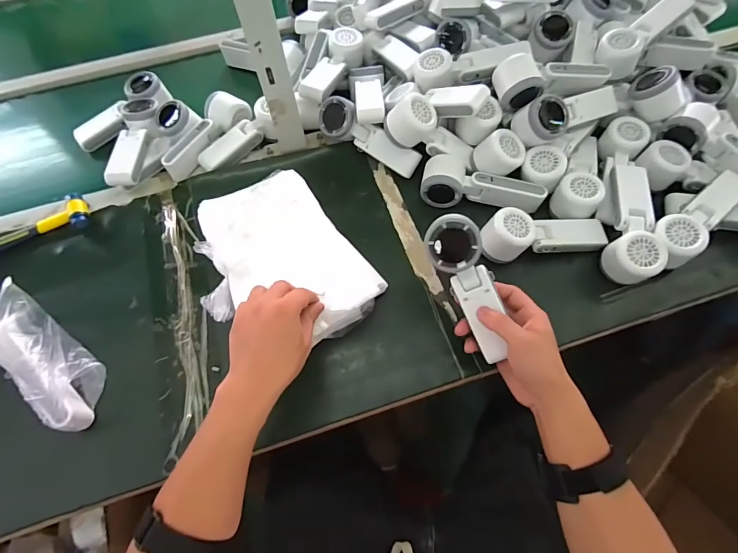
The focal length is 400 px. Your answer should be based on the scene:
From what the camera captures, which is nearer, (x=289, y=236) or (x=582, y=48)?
(x=289, y=236)

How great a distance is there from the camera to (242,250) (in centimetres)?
48.8

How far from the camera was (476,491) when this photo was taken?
65.0 centimetres

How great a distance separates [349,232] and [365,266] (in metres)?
0.074

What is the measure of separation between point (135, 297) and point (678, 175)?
2.499ft

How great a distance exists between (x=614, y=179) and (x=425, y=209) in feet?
0.837

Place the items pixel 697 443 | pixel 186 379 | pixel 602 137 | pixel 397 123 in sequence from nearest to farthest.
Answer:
1. pixel 186 379
2. pixel 397 123
3. pixel 602 137
4. pixel 697 443

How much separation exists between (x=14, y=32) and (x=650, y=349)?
239.0 centimetres

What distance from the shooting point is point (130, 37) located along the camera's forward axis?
1.601 meters

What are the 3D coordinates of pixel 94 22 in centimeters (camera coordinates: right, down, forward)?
(-106.4, -98.3, 153.6)

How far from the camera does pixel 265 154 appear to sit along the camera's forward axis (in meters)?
0.636

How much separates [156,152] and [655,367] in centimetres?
149.1

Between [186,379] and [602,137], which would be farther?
[602,137]

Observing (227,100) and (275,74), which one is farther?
(227,100)

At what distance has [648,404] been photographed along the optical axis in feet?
2.447

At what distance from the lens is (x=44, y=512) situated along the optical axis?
1.607ft

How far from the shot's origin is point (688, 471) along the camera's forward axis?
40.99 inches

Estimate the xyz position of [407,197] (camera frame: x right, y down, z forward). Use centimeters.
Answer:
(5.7, -11.7, 58.6)

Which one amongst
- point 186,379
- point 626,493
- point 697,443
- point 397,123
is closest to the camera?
point 626,493

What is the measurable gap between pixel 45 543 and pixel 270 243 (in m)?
0.545

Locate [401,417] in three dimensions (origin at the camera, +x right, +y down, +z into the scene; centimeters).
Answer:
(9.2, 40.7, 114.2)

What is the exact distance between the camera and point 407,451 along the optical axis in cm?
110.7

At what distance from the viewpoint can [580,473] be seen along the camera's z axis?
0.374 m
